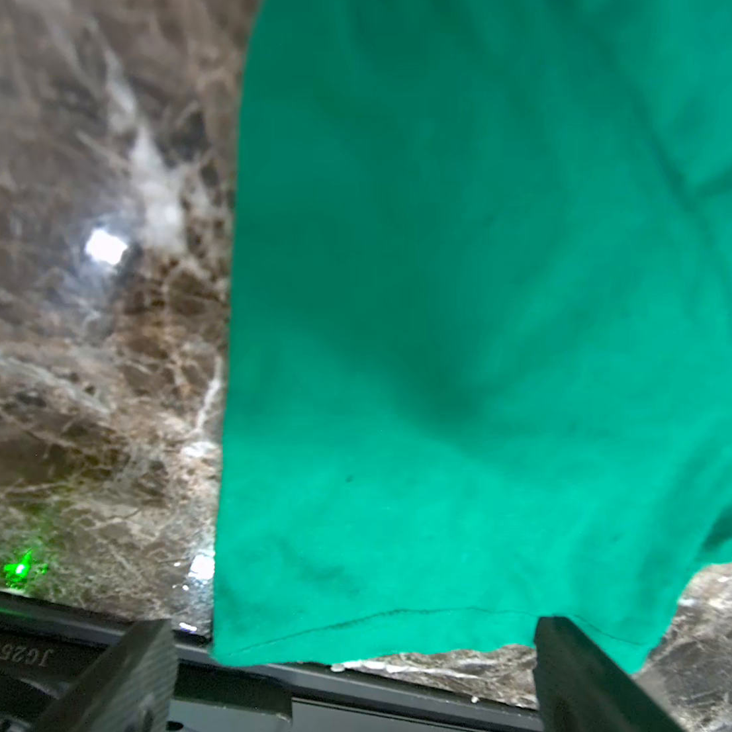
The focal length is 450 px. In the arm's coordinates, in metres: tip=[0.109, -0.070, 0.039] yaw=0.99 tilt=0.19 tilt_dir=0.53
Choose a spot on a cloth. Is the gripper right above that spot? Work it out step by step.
Cloth: at (613, 259)
Spot straight below the gripper: (330, 517)
Offset right in the image ≈ 0.064 m
Offset up in the image ≈ 0.062 m
Image right, in the arm's axes = (cos(yaw), sin(yaw)) = (cos(0.99), sin(0.99)) = (0.549, 0.836)
Image up, in the arm's axes = (-sin(yaw), cos(yaw)) = (-0.836, 0.549)
Move = offset right × image right + offset up × image up = 0.064 × (0.549, 0.836) + 0.062 × (-0.836, 0.549) = (-0.017, 0.088) m
New position = tip + move = (0.109, -0.070) + (-0.017, 0.088) = (0.092, 0.018) m
Length of the move = √((-0.017)² + 0.088²) = 0.090 m
Lined up (within 0.02 m)? 0.090 ≥ 0.02, so no
